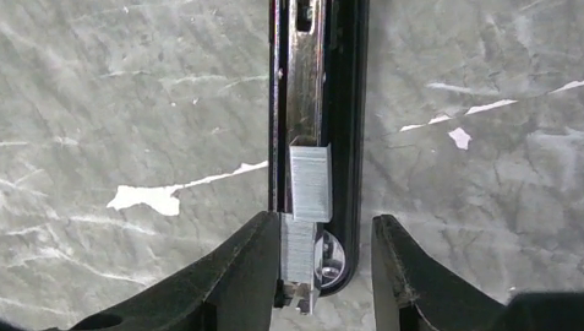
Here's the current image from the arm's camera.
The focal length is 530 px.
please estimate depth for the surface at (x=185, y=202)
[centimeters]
In camera coordinates, the surface at (x=185, y=202) has a depth of 23.0 cm.
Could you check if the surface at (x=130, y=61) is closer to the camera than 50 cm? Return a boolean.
True
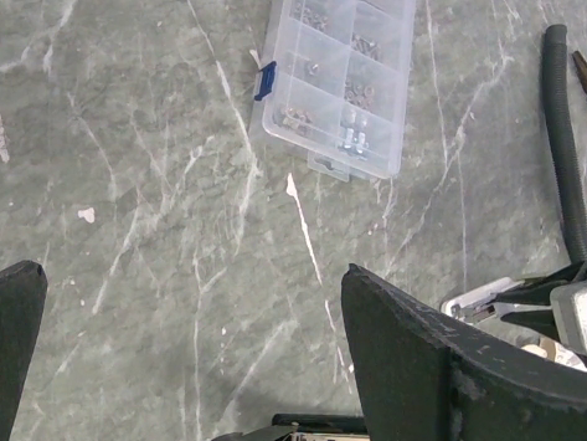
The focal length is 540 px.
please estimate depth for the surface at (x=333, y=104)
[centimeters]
In camera coordinates, the surface at (x=333, y=104) has a depth of 45.9 cm.
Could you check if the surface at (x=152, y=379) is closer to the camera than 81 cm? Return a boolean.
True
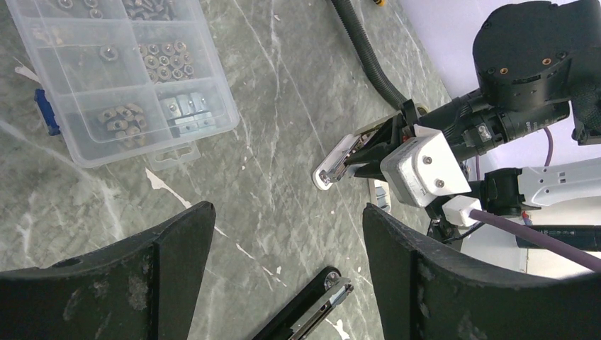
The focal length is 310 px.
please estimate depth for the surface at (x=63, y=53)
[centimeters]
In camera coordinates, the surface at (x=63, y=53) has a depth of 20.7 cm.
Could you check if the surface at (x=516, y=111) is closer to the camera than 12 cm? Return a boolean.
False
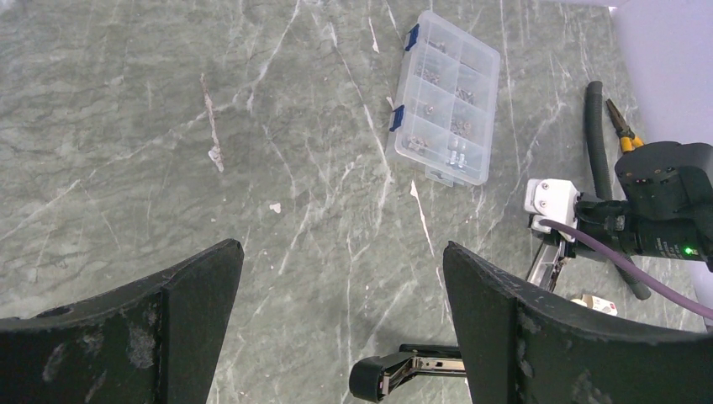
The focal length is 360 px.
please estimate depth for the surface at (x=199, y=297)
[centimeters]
In camera coordinates, the surface at (x=199, y=297) has a depth of 10.9 cm.
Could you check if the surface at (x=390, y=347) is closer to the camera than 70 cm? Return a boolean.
True
